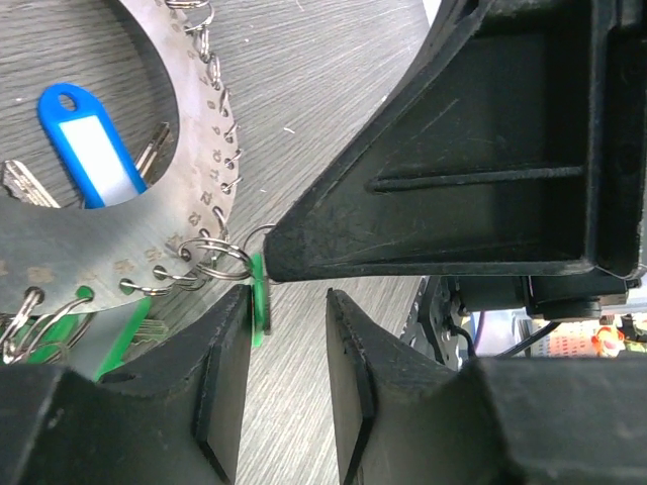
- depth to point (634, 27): 3.7 inches
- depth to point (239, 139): 8.0 inches
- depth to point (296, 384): 8.3 inches
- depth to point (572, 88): 3.9 inches
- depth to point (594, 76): 3.7 inches
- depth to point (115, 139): 5.5 inches
